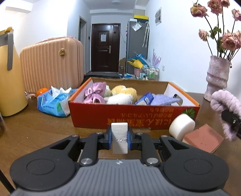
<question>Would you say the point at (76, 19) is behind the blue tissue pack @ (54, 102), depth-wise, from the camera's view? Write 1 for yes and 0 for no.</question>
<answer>1</answer>
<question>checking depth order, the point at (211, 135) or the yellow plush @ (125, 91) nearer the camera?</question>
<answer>the point at (211, 135)</answer>
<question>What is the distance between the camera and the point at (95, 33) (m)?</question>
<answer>3.955 meters</answer>
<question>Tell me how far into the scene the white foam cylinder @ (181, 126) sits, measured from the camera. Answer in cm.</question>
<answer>21.0 centimeters</answer>
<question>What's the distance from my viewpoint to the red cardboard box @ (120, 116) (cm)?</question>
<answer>24.4 centimeters</answer>
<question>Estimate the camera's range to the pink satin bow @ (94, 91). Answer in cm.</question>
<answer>31.1 centimeters</answer>
